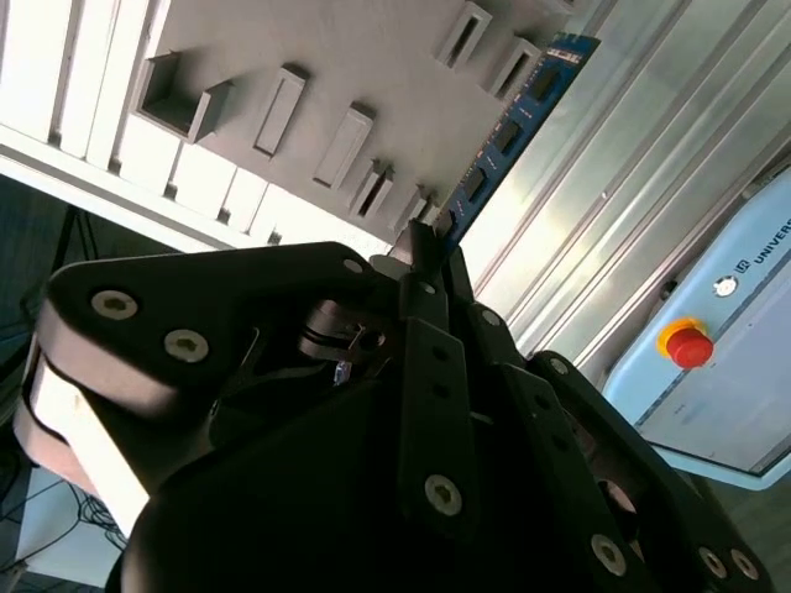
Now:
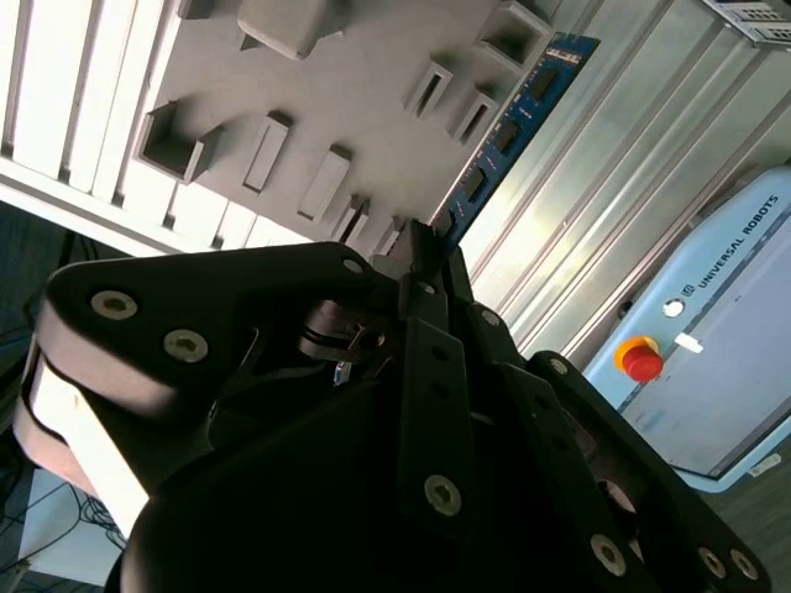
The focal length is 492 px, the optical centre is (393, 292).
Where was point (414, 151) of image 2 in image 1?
[444, 110]
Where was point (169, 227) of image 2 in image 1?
[171, 198]
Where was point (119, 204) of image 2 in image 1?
[116, 171]
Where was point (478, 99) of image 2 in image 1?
[518, 48]
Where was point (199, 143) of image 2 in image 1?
[205, 95]
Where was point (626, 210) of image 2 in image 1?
[673, 179]
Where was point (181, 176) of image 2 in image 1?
[184, 133]
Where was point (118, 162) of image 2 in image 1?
[114, 123]
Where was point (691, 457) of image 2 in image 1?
[733, 452]
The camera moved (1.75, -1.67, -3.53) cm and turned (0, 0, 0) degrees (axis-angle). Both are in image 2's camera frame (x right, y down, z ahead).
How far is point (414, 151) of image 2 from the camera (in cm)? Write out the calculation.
Same point in image 1: (444, 110)
Lens distortion: small
Corrected for the turn = (444, 110) rotated by (0, 0, 0) degrees = (444, 110)
Disparity in y = 110 - 151 = -41 px
Pixels from centre = 110 - 292 = -182 px
Depth = (focal length · move down - pixels from centre · move ahead) / disparity = (492 · (-1.67) - (-182) · (-3.53)) / (-41) = (-821.64 - 642.46) / (-41) = -1464.1 / (-41) = 35.7 cm
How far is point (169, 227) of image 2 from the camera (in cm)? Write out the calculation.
Same point in image 1: (171, 198)
Lens distortion: small
Corrected for the turn = (171, 198) rotated by (0, 0, 0) degrees = (171, 198)
Disparity in y = 198 - 227 = -29 px
Pixels from centre = 198 - 292 = -94 px
Depth = (focal length · move down - pixels from centre · move ahead) / disparity = (492 · (-1.67) - (-94) · (-3.53)) / (-29) = (-821.64 - 331.82) / (-29) = -1153.46 / (-29) = 39.8 cm
